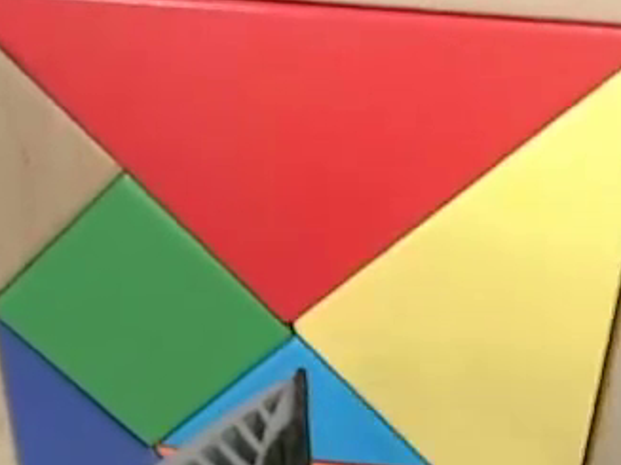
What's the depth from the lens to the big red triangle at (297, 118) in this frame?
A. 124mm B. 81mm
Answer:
A. 124mm
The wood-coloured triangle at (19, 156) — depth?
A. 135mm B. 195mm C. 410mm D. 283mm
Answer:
A. 135mm
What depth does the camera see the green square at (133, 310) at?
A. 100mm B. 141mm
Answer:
B. 141mm
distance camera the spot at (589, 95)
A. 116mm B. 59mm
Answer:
A. 116mm
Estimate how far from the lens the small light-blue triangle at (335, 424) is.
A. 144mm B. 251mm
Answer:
A. 144mm
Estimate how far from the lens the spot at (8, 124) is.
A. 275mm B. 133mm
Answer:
B. 133mm
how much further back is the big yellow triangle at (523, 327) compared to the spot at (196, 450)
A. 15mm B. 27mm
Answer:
B. 27mm
